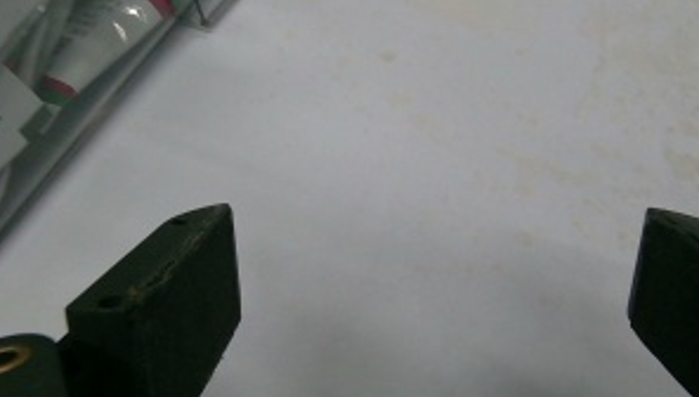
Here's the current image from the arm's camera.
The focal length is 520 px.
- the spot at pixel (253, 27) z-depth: 0.191 m
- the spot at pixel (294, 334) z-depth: 0.126 m
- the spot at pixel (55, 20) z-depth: 0.142 m
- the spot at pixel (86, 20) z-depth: 0.163 m
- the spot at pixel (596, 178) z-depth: 0.149 m
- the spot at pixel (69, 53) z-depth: 0.155 m
